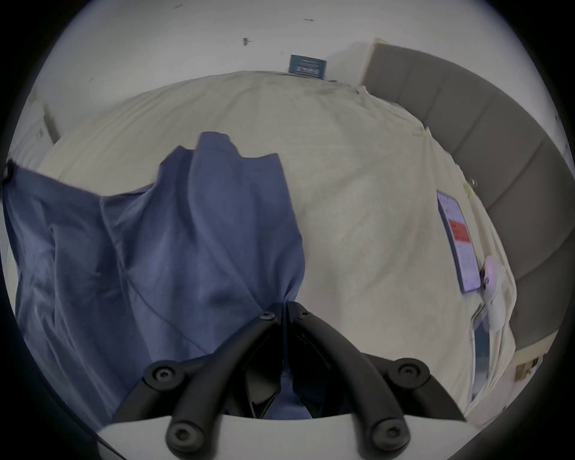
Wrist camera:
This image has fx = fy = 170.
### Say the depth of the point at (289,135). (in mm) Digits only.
228

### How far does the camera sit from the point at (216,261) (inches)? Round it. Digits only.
5

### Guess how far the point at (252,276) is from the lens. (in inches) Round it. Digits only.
5

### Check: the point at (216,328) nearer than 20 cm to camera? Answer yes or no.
Yes.

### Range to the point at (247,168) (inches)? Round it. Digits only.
7

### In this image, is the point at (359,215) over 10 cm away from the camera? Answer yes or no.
Yes.

